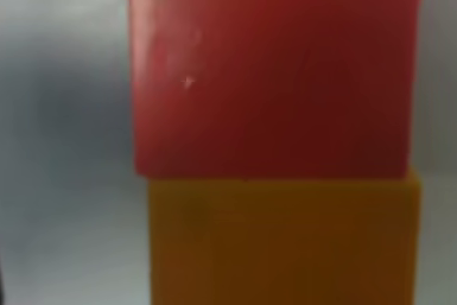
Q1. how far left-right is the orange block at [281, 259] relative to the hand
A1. Right 0.1 cm

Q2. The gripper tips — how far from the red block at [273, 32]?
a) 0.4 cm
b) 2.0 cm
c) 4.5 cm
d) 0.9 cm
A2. c)

